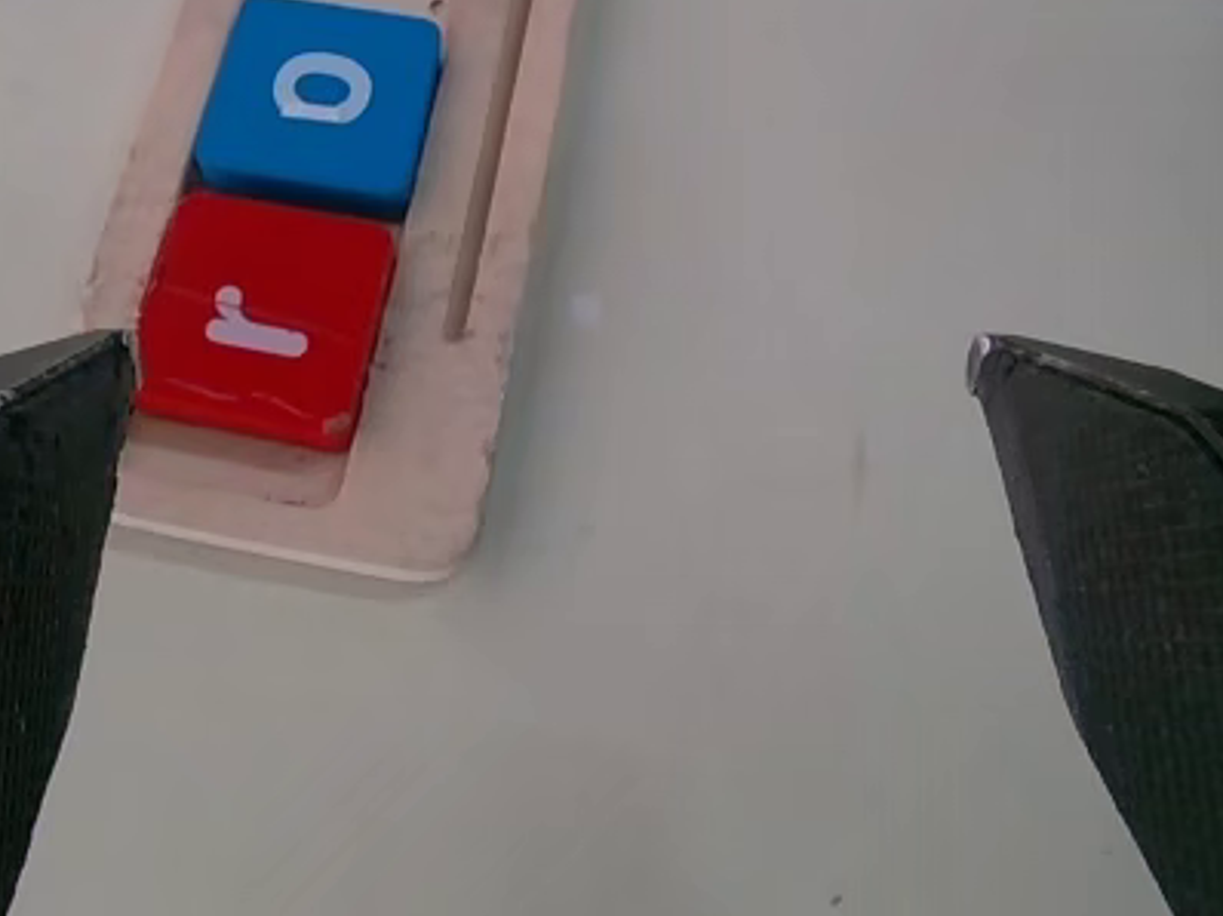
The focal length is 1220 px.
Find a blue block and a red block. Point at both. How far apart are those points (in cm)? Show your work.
Blue block: pixel (321, 96), depth ~ 18.1 cm
Red block: pixel (268, 293), depth ~ 16.7 cm
Gap in the image plane ~ 3.0 cm
Depth gap = 18.1 - 16.7 = 1.4 cm
Distance = sqrt(gap in the image plane**2 + depth gap**2) = sqrt(3.0**2 + 1.4**2) = 3.3 cm
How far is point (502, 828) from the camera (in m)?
0.147
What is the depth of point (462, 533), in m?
0.159
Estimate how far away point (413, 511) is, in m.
0.161
